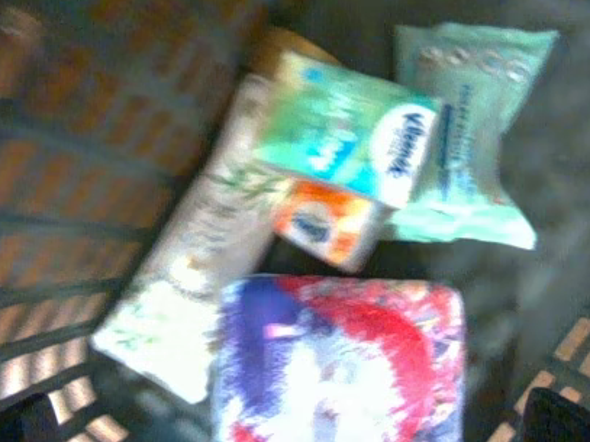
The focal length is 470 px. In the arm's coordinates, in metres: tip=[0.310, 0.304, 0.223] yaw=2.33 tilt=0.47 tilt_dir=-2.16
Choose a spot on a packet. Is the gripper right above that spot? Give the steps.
Packet: at (473, 64)
Going straight down, the gripper lands at: (322, 322)
Offset right in the picture ≈ 0.075 m
Offset up in the picture ≈ 0.130 m
Picture right, in the arm's axes = (cos(yaw), sin(yaw)) = (cos(2.33), sin(2.33)) = (-0.688, 0.725)
Picture up, in the arm's axes = (-sin(yaw), cos(yaw)) = (-0.725, -0.688)
Move = offset right × picture right + offset up × picture up = 0.075 × (-0.688, 0.725) + 0.130 × (-0.725, -0.688) = (-0.146, -0.035) m
Target = tip + move = (0.310, 0.304) + (-0.146, -0.035) = (0.164, 0.269) m
Distance to move = √((-0.146)² + (-0.035)²) = 0.150 m
Lined up (within 0.02 m)? 0.150 ≥ 0.02, so no
